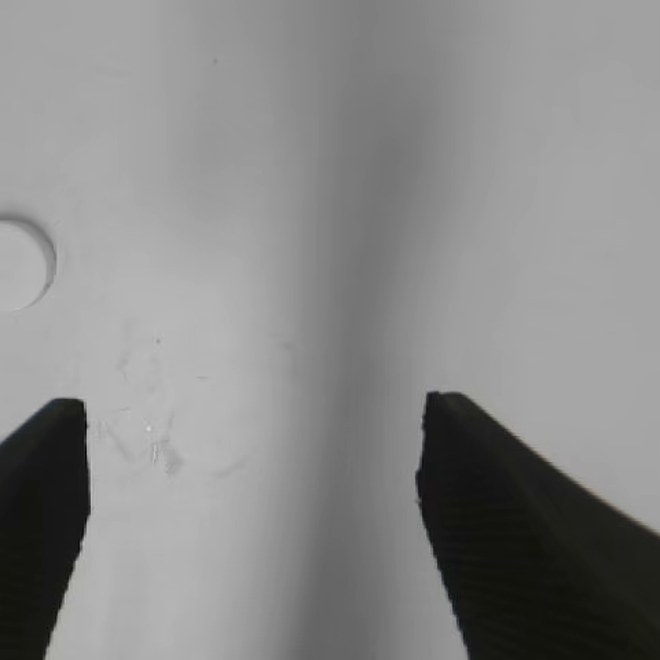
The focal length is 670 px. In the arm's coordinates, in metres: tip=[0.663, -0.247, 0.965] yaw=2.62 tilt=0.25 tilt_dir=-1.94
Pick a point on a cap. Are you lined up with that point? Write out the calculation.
Cap: at (6, 264)
Where the gripper would land: (266, 289)
Offset right in the picture ≈ -0.115 m
Offset up in the picture ≈ 0.011 m
Picture right, in the arm's axes = (cos(yaw), sin(yaw)) = (cos(2.62), sin(2.62)) = (-0.867, 0.498)
Picture up, in the arm's axes = (-sin(yaw), cos(yaw)) = (-0.498, -0.867)
Move = offset right * picture right + offset up * picture up = -0.115 * (-0.867, 0.498) + 0.011 * (-0.498, -0.867) = (0.094, -0.067) m
New position = tip + move = (0.663, -0.247) + (0.094, -0.067) = (0.757, -0.314) m
Distance to move = sqrt(0.094^2 + (-0.067)^2) = 0.115 m
Lined up (within 0.02 m)? 0.115 >= 0.02, so no
